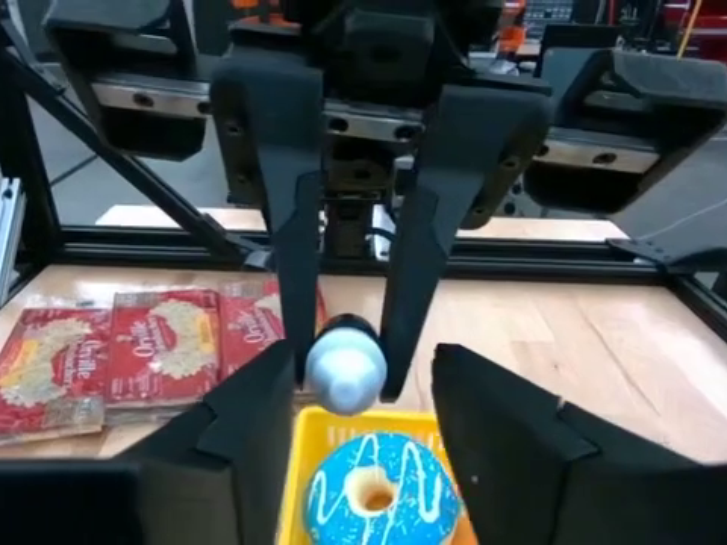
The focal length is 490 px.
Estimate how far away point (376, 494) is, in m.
0.256
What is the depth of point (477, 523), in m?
0.083
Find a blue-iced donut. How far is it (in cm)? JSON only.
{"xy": [380, 497], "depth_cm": 25.4}
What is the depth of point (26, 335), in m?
0.433
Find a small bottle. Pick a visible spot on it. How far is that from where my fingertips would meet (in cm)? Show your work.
Where the fingertips would meet: at (361, 358), depth ≈ 10.9 cm
Small bottle: at (347, 361), depth ≈ 10.0 cm
Forward = object depth - fingertip depth = 10.0 - 10.9 = -0.9 cm
Right of the fingertips ≈ -0.4 cm
Down from the fingertips ≈ -0.1 cm
Distance = sqrt(forward^2 + right^2 + down^2) = sqrt((-0.9)^2 + (-0.4)^2 + (-0.1)^2) = 1.0 cm
